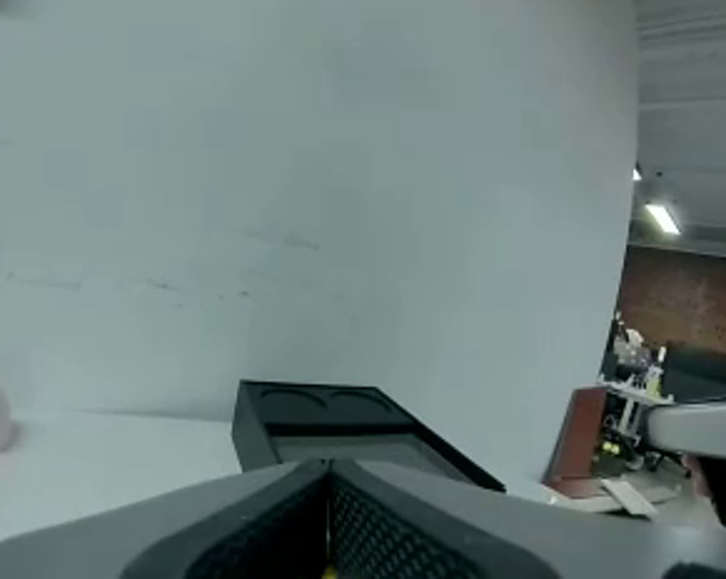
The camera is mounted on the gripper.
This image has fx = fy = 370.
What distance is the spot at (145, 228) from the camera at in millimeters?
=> 410
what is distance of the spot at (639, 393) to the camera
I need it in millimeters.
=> 2222
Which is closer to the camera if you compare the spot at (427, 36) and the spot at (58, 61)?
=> spot at (58, 61)
